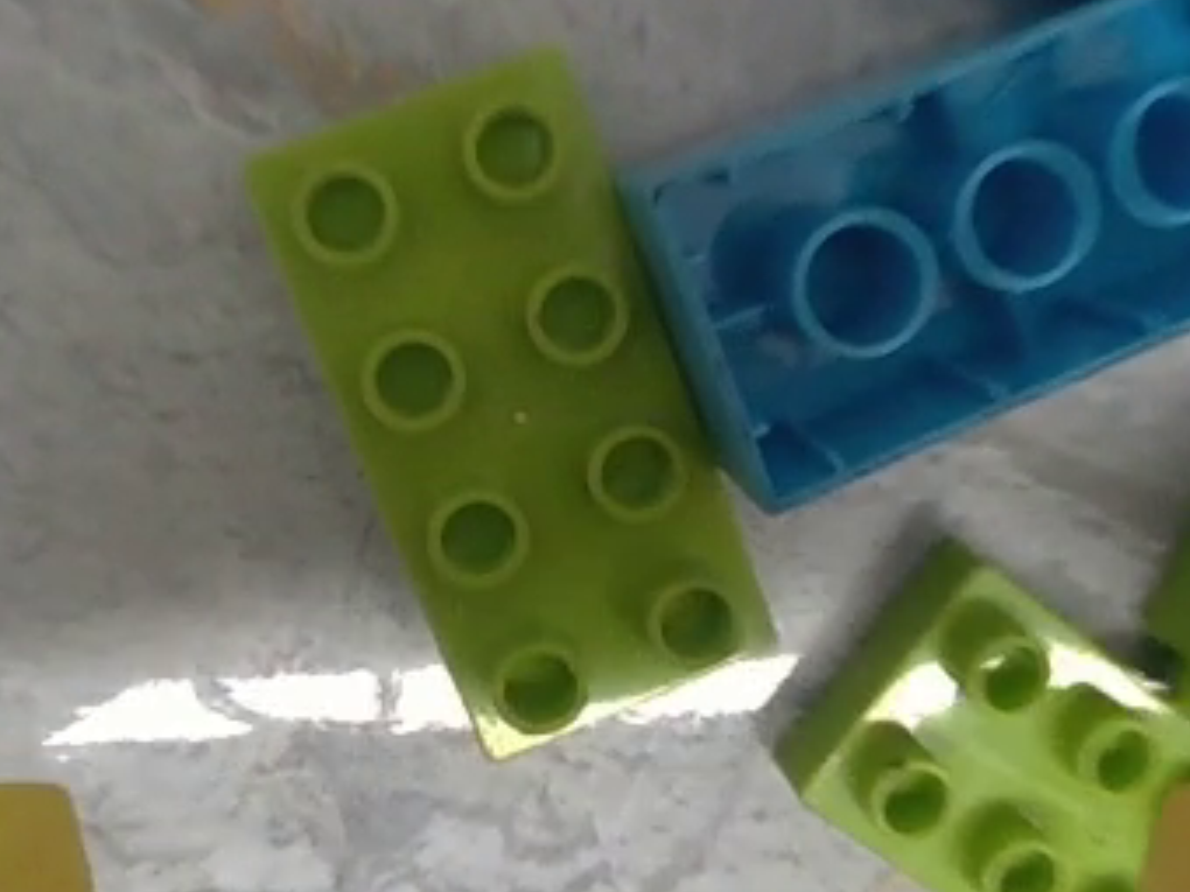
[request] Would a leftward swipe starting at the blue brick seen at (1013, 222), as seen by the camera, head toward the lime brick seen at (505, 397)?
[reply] yes
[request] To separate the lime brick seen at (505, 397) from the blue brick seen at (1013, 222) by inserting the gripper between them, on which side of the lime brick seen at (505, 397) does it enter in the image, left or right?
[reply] right
